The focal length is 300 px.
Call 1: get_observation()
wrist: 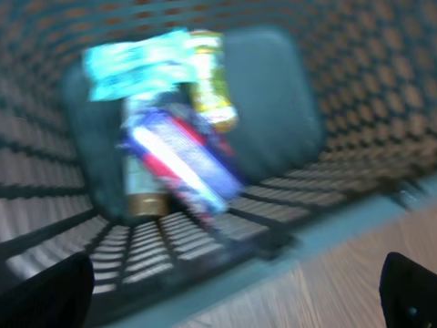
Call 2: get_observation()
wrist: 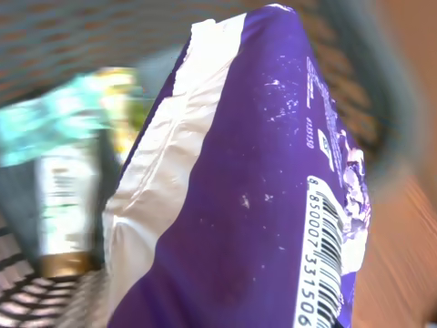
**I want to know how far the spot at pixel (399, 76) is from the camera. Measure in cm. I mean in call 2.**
53.3 centimetres

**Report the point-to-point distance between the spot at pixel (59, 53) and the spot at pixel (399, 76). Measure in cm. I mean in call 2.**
55.8 centimetres

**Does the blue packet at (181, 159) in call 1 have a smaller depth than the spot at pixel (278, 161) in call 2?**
no

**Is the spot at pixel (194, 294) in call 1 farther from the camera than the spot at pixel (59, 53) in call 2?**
no

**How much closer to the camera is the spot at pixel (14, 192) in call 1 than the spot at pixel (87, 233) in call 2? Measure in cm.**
17.2 centimetres

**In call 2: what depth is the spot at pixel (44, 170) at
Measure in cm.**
38.0 centimetres

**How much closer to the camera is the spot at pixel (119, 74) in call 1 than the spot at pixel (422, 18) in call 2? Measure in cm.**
7.5 centimetres

